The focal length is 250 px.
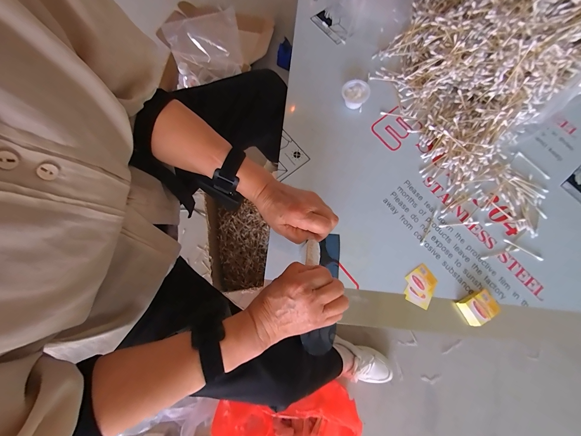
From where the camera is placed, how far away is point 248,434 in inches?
24.85

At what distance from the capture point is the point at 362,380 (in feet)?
2.437

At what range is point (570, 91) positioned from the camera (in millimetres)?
415

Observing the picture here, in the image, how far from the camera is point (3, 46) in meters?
0.157

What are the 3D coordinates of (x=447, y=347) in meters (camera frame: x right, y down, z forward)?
(0.512, 0.422, 0.814)

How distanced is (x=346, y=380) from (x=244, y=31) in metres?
1.410

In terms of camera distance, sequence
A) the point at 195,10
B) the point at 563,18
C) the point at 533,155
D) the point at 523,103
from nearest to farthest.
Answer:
the point at 563,18, the point at 523,103, the point at 533,155, the point at 195,10

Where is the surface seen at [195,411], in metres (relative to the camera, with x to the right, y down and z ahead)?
(-0.225, 0.459, 0.594)

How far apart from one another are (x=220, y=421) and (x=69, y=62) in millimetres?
691

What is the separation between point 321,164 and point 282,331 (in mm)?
307

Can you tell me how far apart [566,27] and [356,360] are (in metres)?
0.800

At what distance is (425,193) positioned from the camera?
0.469m

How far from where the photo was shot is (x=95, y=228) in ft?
0.713

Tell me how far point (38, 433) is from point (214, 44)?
1106 mm

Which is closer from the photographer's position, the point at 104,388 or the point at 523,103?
the point at 104,388

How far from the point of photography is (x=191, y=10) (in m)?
1.053

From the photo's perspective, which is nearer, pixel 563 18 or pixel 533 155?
pixel 563 18

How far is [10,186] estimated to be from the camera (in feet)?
0.520

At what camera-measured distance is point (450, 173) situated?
1.552ft

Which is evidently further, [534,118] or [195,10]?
[195,10]

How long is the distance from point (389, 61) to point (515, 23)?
202mm

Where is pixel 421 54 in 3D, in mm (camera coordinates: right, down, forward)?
(269, -335, 514)

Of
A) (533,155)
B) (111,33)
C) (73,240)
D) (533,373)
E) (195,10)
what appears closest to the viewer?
(73,240)
